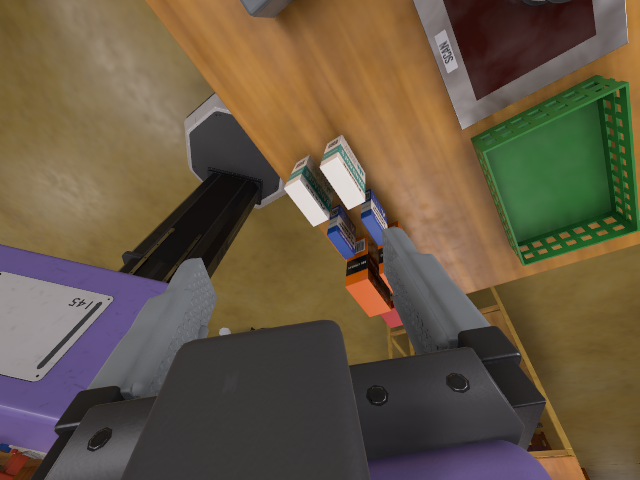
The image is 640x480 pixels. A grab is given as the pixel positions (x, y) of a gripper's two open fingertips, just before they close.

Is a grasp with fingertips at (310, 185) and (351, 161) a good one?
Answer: No

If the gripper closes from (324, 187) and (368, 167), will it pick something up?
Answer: Yes

